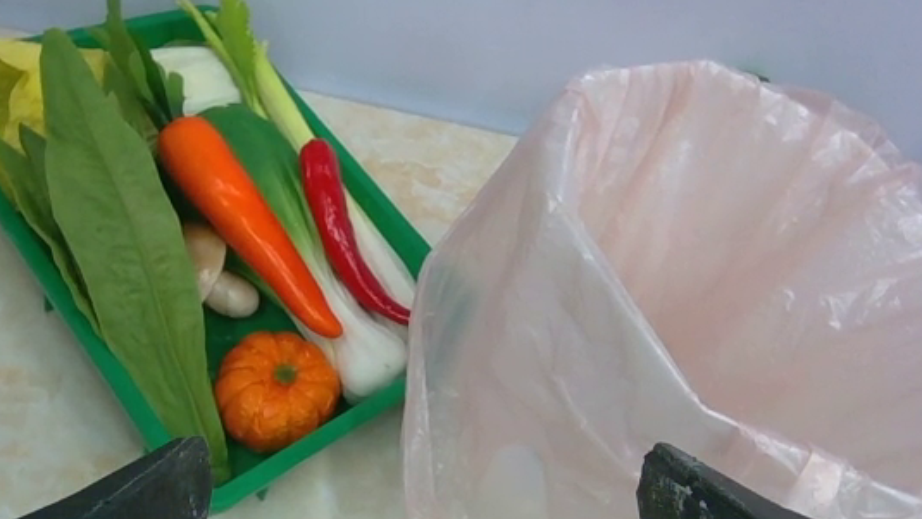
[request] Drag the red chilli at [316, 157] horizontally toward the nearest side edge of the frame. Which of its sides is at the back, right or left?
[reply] right
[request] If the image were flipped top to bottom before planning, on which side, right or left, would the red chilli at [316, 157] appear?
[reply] left
